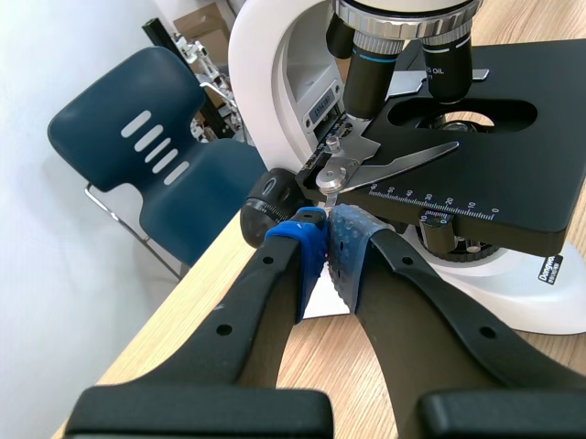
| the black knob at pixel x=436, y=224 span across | 0.6 inches |
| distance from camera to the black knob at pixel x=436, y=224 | 6.4 inches |
